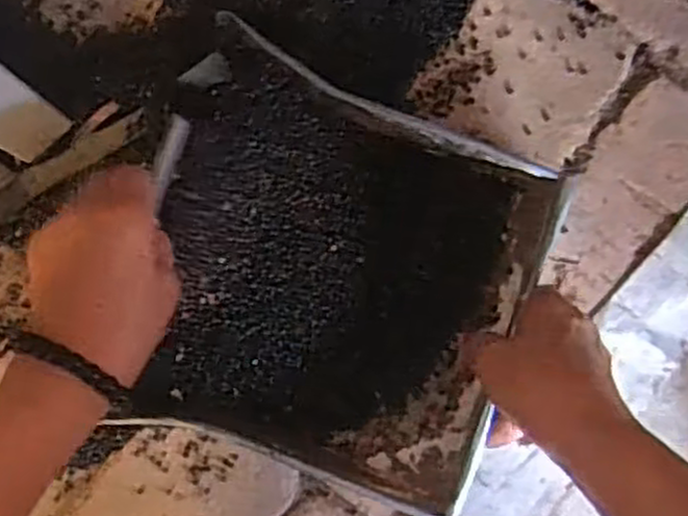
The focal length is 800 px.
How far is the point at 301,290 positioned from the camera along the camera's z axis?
1.651 ft

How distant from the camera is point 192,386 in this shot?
491mm

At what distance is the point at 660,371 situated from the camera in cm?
51.7

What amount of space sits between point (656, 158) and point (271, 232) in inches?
9.57

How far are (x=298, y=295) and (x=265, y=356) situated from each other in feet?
0.142

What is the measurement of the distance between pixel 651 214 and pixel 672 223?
0.013 meters

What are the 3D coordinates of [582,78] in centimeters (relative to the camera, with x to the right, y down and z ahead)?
(14.7, -11.2, 52.5)

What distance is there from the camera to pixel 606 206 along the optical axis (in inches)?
20.56

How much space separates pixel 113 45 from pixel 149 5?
3.6 centimetres

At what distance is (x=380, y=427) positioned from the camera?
502 millimetres

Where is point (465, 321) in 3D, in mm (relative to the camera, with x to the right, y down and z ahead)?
(74, 41, 509)

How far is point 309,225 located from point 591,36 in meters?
0.213

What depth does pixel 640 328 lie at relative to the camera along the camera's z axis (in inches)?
20.38

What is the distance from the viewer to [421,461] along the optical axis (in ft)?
1.632

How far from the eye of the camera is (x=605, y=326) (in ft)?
1.699

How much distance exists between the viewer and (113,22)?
0.531m

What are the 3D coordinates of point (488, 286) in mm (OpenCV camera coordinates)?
(88, 19, 512)

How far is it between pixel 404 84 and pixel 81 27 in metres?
0.221
